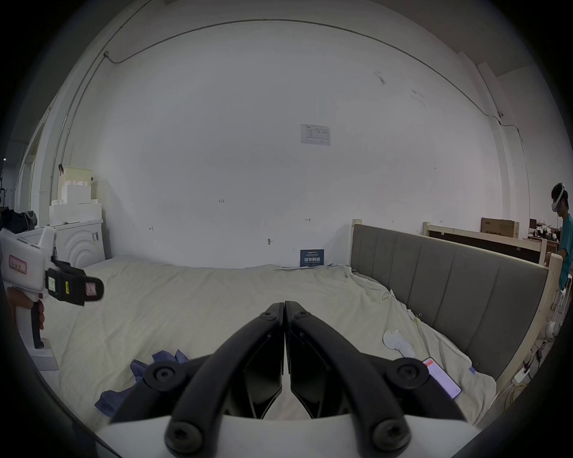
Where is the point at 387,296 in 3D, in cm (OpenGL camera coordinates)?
(43.9, -29.2, -62.2)

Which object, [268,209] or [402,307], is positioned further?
[268,209]

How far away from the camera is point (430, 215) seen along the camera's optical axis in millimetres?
1292

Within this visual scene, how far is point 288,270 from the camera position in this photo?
1.087 meters

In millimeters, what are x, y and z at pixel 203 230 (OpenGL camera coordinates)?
(-596, -14, -1148)

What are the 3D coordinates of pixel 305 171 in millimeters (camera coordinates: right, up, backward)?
(131, 409, -1160)

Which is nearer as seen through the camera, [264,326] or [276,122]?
[264,326]

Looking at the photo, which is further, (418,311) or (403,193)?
(403,193)

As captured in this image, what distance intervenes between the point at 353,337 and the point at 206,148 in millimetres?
1391

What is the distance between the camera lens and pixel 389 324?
455 mm

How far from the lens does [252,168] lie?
3.715 feet

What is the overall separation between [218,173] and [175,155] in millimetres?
415

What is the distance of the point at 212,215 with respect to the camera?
1143 millimetres

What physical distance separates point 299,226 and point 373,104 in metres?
1.290

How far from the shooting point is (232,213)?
115.3 cm

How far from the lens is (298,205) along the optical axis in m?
1.183

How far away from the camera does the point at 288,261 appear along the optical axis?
1.216m

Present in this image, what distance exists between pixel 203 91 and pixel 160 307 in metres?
1.566

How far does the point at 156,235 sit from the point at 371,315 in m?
1.504

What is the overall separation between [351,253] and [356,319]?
2.116 ft

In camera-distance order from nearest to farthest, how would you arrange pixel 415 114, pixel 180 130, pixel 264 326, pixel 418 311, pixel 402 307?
1. pixel 264 326
2. pixel 418 311
3. pixel 402 307
4. pixel 180 130
5. pixel 415 114

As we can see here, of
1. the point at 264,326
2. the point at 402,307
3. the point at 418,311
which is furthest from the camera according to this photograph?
the point at 402,307

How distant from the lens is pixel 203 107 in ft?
3.412
